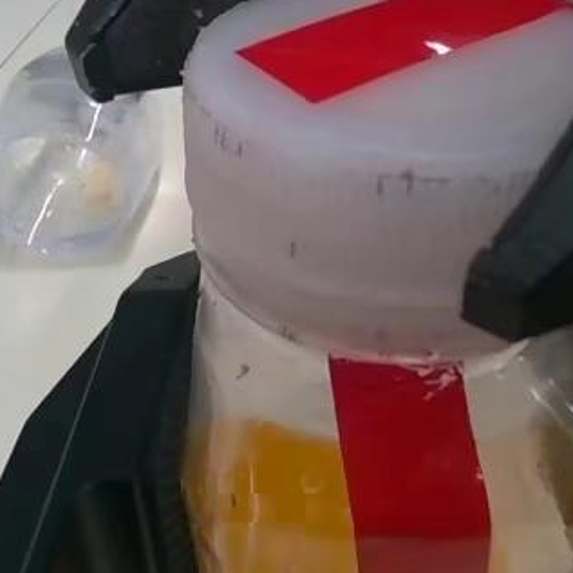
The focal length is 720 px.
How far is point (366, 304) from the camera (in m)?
0.058
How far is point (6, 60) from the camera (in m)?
0.446
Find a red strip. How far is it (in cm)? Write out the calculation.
Pixel: (407, 478)
Opposite edges: (349, 506), (485, 488)
Apparent size = sqrt((485 - 349)^2 + (506 - 488)^2) = 137 px
Actual size: about 1.2 cm
Depth = focal length * actual size / apparent size = 720 * 1.2 / 137 = 6.3 cm
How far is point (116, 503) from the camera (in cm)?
5.8
